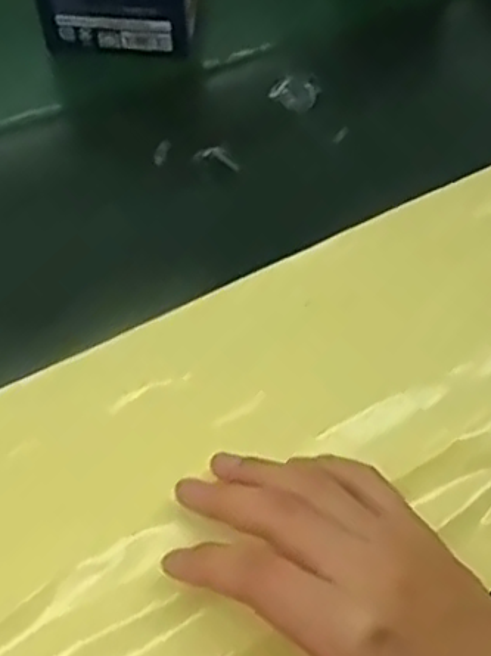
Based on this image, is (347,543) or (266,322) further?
(266,322)

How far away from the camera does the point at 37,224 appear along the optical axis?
20.47 inches

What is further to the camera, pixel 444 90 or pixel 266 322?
pixel 444 90

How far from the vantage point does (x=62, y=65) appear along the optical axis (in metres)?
0.47

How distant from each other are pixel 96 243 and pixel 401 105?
21.0 centimetres

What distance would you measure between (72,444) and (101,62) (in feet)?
0.74

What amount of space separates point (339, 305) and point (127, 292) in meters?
0.18

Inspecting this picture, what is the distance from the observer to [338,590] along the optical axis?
28.4 centimetres

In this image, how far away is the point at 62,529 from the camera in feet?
1.18

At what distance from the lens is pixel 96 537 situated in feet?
1.18

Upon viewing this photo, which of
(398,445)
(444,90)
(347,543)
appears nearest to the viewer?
(347,543)

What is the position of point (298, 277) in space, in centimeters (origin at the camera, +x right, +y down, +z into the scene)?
(2.5, -2.4, 39.5)

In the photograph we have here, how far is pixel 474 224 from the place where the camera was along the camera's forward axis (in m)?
0.41

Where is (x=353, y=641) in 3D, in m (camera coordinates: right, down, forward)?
(0.034, 0.096, 0.276)

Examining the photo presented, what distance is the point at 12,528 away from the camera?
356 millimetres

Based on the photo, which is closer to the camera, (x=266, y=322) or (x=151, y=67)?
(x=266, y=322)

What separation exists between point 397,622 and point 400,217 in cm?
19.5

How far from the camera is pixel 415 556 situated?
0.997 feet

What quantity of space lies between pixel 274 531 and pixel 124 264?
0.27 meters

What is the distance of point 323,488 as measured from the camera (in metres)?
0.32

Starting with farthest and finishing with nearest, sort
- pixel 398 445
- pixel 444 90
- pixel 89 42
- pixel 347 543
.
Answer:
pixel 444 90, pixel 89 42, pixel 398 445, pixel 347 543

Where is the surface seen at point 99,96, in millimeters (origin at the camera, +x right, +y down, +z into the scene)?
(-85, -135, 482)
